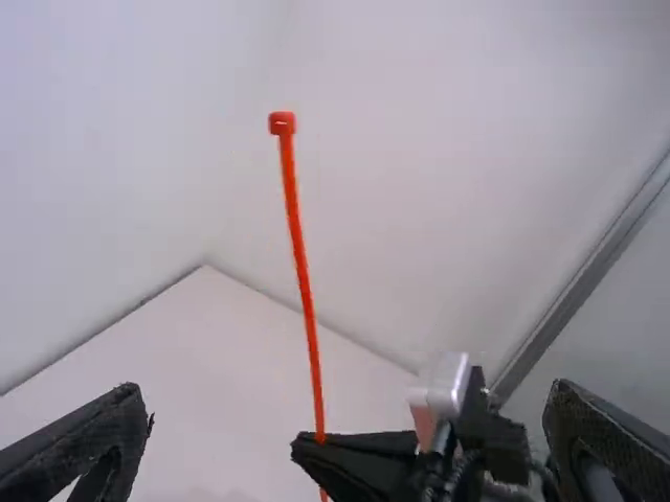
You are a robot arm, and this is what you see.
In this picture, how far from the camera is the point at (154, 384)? Around 641 mm
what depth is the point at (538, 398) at Around 992 mm
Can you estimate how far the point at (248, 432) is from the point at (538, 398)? Around 721 mm
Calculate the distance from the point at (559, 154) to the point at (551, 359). Around 476 mm
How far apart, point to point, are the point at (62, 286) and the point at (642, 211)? Around 1030 mm
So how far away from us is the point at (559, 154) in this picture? Around 833 mm
